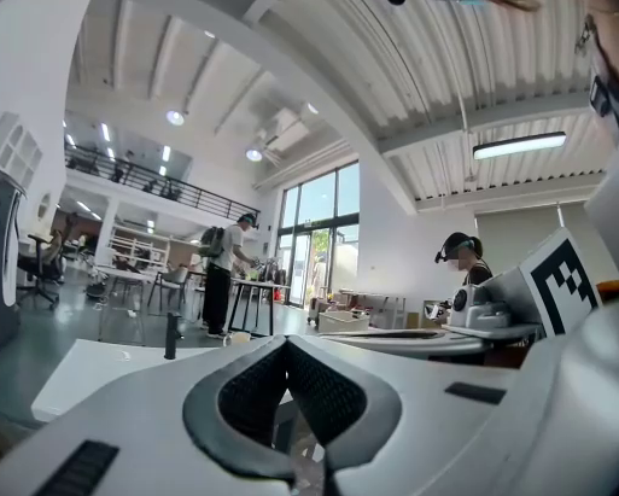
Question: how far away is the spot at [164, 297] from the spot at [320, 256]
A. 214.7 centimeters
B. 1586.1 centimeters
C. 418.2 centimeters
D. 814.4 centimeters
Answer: C.

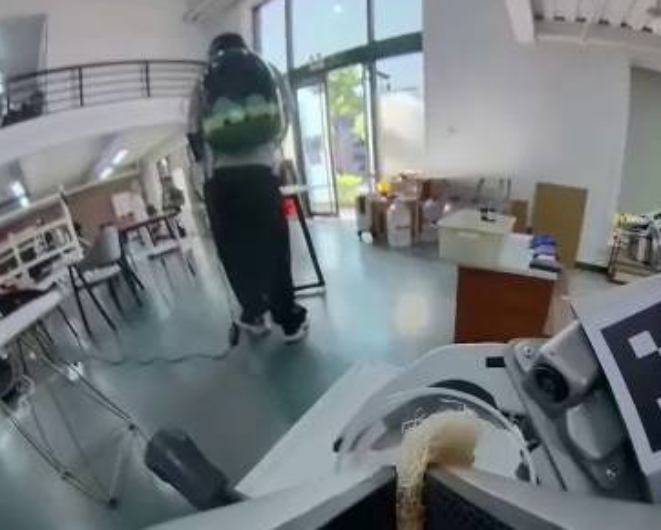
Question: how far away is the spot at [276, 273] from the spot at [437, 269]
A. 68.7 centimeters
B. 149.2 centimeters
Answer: B.

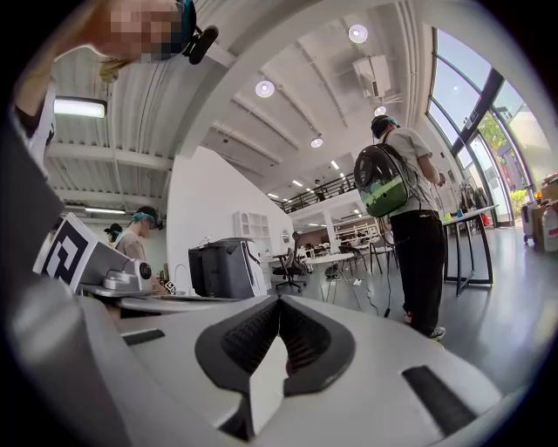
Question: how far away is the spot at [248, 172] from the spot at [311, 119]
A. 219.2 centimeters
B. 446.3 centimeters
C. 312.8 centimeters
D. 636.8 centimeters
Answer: B.

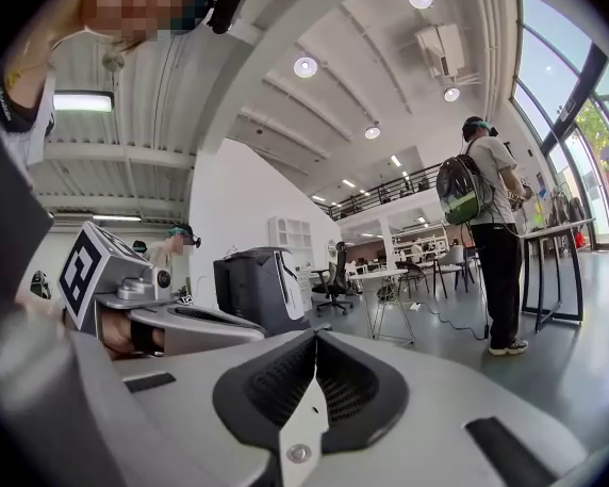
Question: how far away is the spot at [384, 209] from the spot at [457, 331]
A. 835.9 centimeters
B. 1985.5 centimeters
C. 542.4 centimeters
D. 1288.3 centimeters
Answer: C.

